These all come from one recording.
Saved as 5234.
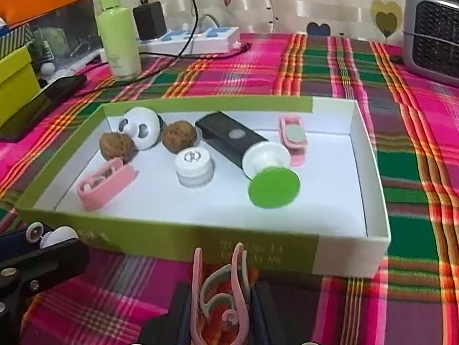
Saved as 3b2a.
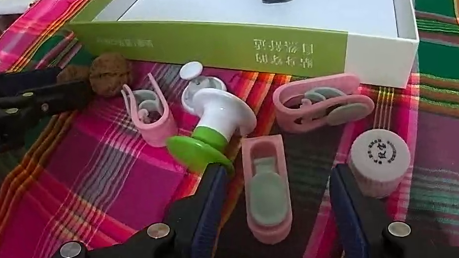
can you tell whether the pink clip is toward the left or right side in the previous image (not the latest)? left
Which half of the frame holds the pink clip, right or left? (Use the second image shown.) right
